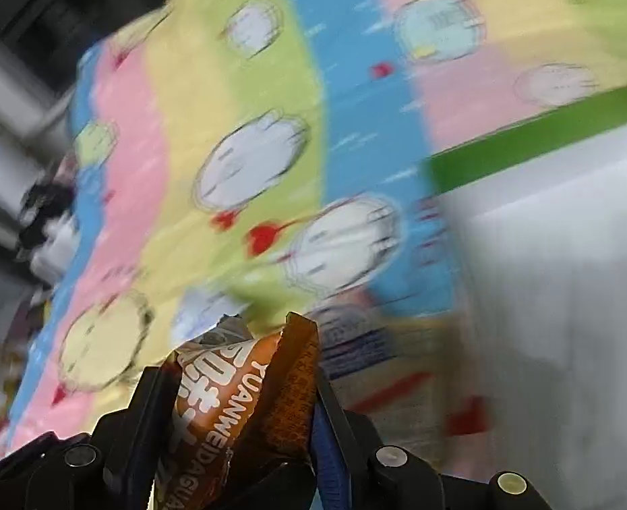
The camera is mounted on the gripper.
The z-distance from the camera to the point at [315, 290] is 34 centimetres.
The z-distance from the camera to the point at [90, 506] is 6 centimetres.
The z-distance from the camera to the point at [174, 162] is 57 centimetres.
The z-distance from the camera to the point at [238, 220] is 44 centimetres.
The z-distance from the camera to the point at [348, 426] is 9 centimetres.
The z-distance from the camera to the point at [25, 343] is 122 centimetres.
